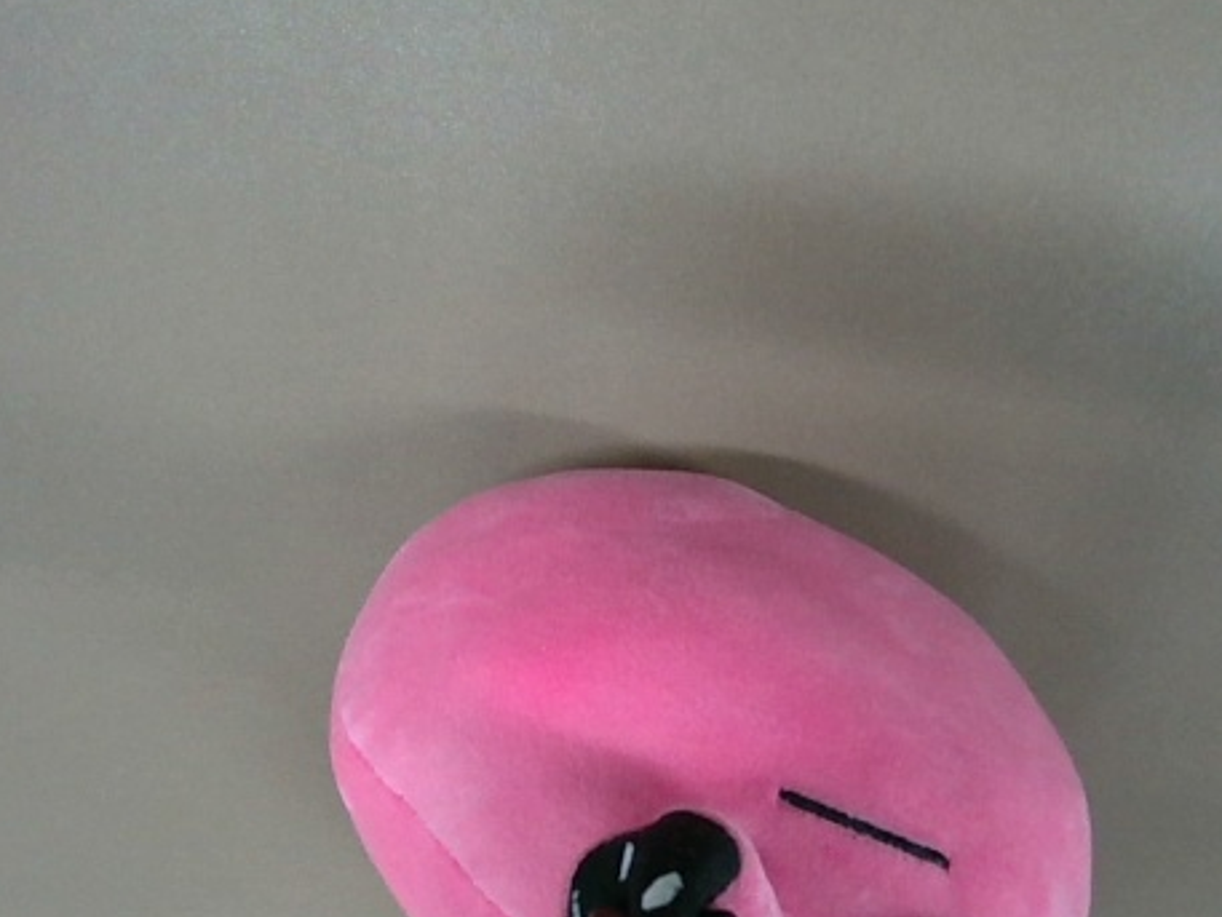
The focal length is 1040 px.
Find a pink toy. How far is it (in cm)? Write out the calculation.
Location: (594, 653)
Edges: (338, 684), (1087, 851)
Size in pixels = sqrt((1087 - 338)^2 + (851 - 684)^2) = 767 px
Actual size: about 15.5 cm
Depth = focal length * actual size / size in pixels = 1040 * 15.5 / 767 = 21.0 cm
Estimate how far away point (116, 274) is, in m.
0.26
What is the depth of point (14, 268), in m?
0.26
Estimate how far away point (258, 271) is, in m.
0.26
